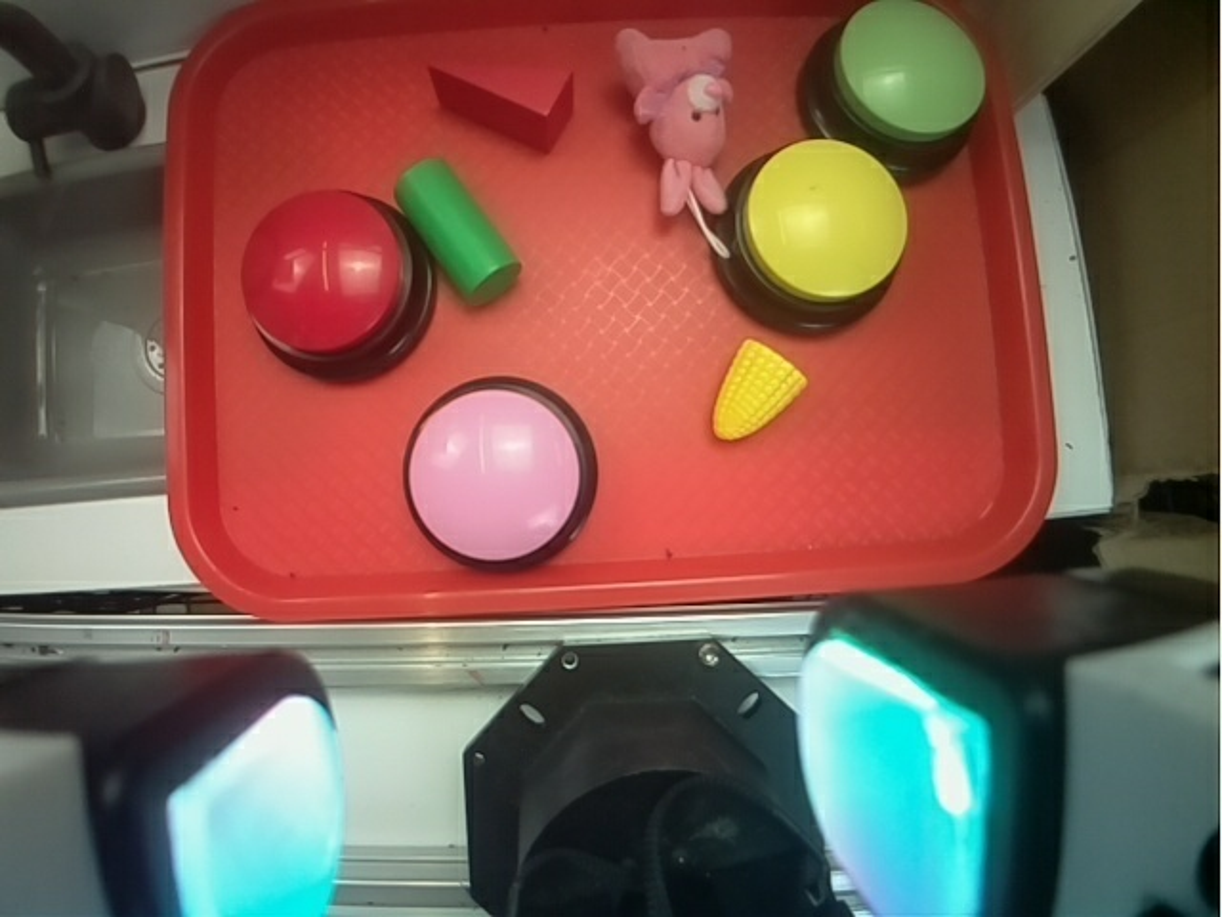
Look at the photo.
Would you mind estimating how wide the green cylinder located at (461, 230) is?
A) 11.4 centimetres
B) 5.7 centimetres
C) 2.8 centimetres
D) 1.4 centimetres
C) 2.8 centimetres

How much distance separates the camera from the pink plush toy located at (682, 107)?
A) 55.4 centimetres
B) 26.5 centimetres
B) 26.5 centimetres

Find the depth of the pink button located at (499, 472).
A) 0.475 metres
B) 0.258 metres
B) 0.258 metres

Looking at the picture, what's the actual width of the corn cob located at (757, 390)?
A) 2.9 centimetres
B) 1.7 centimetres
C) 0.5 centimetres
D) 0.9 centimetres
A) 2.9 centimetres

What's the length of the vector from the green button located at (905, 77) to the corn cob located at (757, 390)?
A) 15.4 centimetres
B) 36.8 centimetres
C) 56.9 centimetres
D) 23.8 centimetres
A) 15.4 centimetres

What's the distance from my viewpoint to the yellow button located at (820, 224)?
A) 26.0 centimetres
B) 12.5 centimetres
A) 26.0 centimetres

